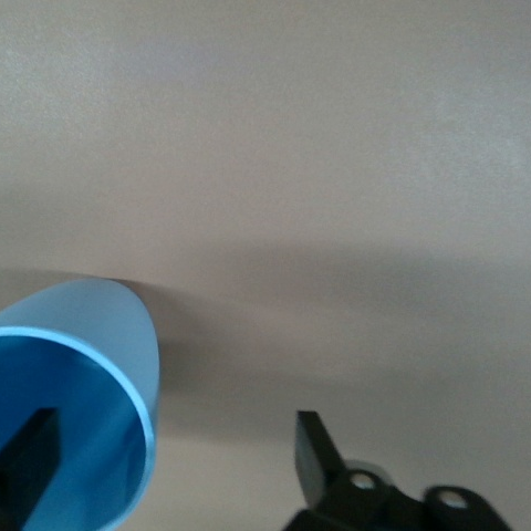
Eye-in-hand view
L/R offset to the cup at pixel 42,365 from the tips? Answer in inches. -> Just about 2.9 inches to the left.
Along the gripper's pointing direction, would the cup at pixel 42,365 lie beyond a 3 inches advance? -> no
